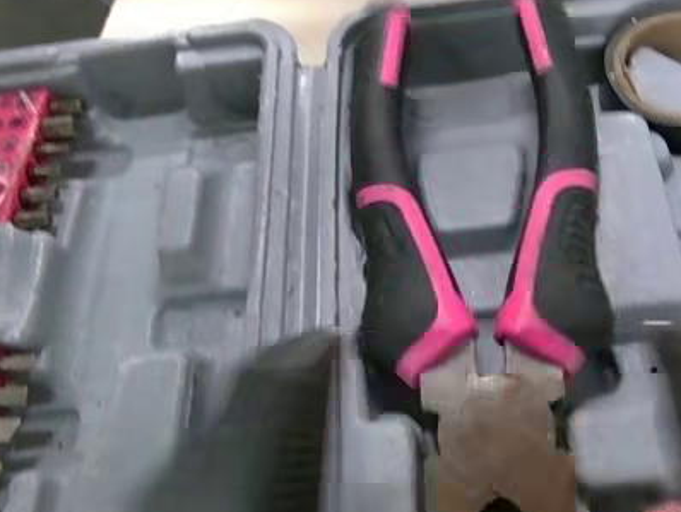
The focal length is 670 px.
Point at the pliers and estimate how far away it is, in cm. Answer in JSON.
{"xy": [500, 478], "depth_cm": 12.0}
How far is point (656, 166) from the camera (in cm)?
15.6
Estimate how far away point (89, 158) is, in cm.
18.7
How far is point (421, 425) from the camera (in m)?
0.14
